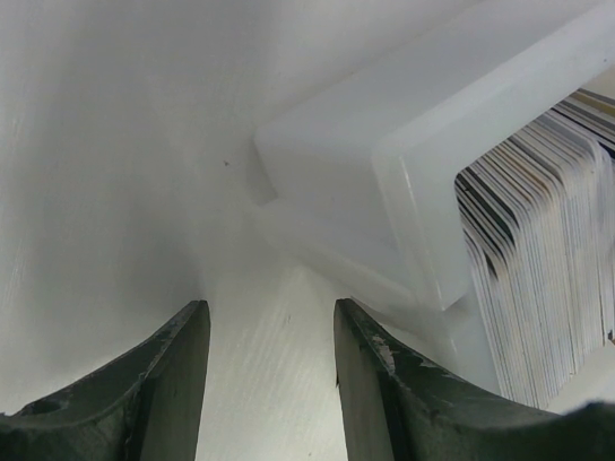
Does the spot at (503, 325) appear deeper in the image than the spot at (265, 366)? (Y/N)
Answer:
N
Depth estimate for the spot at (572, 231), please. No need to be exact. Answer in a sentence.
Answer:
Measured from the camera, the spot at (572, 231) is 4 inches away.
How far from the camera would you say the spot at (555, 45) is? No need to be exact. Answer in a sentence.
Answer:
From the viewpoint of this photo, the spot at (555, 45) is 3 inches away.
